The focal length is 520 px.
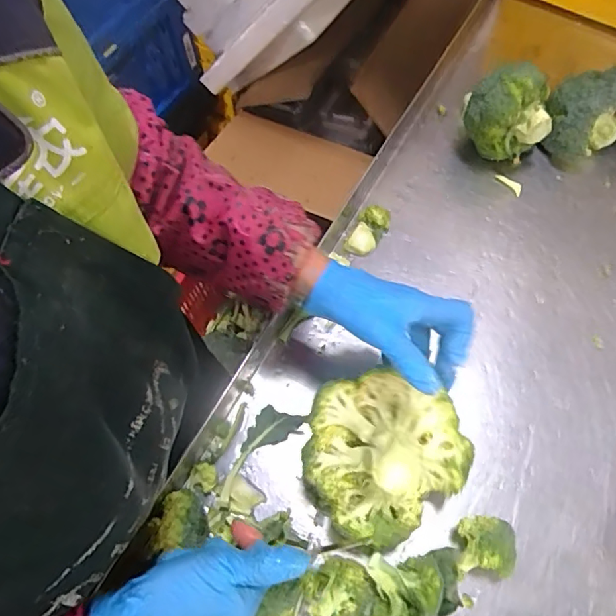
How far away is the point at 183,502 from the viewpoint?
467 millimetres

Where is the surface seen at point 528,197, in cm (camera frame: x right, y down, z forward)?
(26.9, -13.4, 63.2)

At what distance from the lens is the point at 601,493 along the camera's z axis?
0.488 meters

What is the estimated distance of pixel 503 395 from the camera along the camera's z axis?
0.534 m

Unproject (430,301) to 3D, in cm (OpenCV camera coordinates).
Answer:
(10.2, -0.6, 43.1)

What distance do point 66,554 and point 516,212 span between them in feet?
1.873

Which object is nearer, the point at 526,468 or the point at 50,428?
the point at 50,428

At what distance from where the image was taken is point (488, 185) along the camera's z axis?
64.3 centimetres

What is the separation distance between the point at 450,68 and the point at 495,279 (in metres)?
0.336

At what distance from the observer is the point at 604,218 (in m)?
0.617

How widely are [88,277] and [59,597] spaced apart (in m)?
0.189

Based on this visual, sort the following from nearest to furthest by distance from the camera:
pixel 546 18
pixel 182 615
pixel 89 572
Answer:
pixel 89 572, pixel 182 615, pixel 546 18

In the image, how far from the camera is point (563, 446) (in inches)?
19.95

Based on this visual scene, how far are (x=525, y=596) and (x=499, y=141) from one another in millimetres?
479

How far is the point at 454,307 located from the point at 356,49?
85.9 cm

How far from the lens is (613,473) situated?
1.631 ft

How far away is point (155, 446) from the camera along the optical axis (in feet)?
1.082

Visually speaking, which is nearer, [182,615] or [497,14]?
[182,615]

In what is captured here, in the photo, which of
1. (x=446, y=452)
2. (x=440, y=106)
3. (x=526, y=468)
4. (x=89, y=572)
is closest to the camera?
(x=89, y=572)

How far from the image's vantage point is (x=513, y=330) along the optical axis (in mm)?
557

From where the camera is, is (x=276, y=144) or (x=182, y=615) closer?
(x=182, y=615)

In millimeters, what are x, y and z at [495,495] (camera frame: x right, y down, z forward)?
(177, 177, 490)

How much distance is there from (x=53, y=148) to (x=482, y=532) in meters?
0.430
